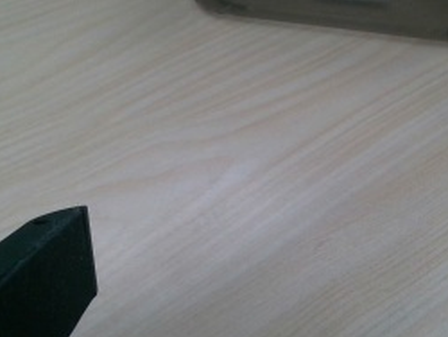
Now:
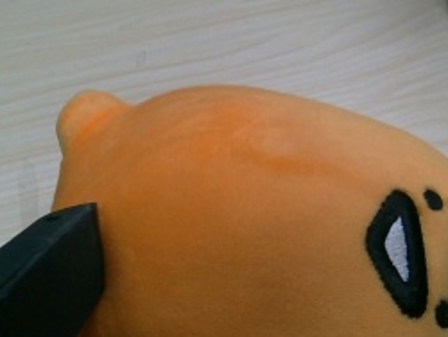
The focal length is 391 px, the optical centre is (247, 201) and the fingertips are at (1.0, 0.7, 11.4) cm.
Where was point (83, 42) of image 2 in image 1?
out of view
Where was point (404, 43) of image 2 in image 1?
[136, 51]
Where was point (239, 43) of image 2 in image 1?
out of view
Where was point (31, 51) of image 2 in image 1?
out of view
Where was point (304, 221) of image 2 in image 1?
out of view
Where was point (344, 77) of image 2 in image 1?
[51, 110]
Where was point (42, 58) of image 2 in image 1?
out of view
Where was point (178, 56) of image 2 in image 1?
out of view
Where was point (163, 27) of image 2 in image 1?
out of view
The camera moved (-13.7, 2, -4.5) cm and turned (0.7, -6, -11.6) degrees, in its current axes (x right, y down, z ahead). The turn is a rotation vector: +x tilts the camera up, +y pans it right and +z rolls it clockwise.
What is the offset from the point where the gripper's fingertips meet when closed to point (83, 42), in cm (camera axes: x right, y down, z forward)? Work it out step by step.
Match in image 1: out of view, so can't triangulate
Depth ≈ 28.1 cm
Right of the camera = (x - centre x) * depth / focal length = (83 - 247) * 28.1 / 391 = -11.8 cm
Down from the camera = (y - centre y) * depth / focal length = (42 - 201) * 28.1 / 391 = -11.4 cm
From the fingertips = (right, down, depth) - fingertips = (-11.8, -11.4, 28.1) - (1.0, 0.7, 11.4) = (-12.8, -12.1, 16.7) cm
Between the fingers? no
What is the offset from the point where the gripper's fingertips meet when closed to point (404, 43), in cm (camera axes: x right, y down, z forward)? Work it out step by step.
Match in image 1: (136, 51)
Lens distortion: small
Corrected for the turn = (136, 51) rotated by (-0.7, 6, 11.6) degrees = (210, 45)
Parallax in x = 210 - 404 = -194 px
Pixels from centre = 210 - 247 = -37 px
Depth = (focal length * move right - pixels from centre * move ahead) / parallax = (391 * (-13.7) - (-37) * (-4.5)) / (-194) = (-5356.7 - 166.5) / (-194) = -5523.2 / (-194) = 28.5 cm
Right of the camera = (x - centre x) * depth / focal length = (404 - 247) * 28.5 / 391 = 11.4 cm
Down from the camera = (y - centre y) * depth / focal length = (43 - 201) * 28.5 / 391 = -11.5 cm
From the fingertips = (right, down, depth) - fingertips = (11.4, -11.5, 28.5) - (1.0, 0.7, 11.4) = (10.4, -12.2, 17.1) cm
Between the fingers? no
